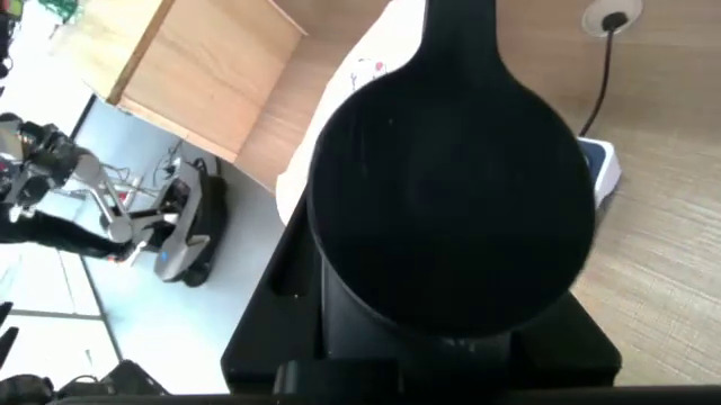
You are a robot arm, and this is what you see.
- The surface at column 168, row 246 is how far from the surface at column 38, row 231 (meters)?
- About 0.862 m, straight-line.
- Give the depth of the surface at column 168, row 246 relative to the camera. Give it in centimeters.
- Roughly 191.2 cm from the viewpoint.
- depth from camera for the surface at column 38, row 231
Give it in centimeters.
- Roughly 209.5 cm from the viewpoint.
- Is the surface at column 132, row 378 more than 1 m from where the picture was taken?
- No
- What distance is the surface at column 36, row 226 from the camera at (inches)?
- Roughly 82.4 in.
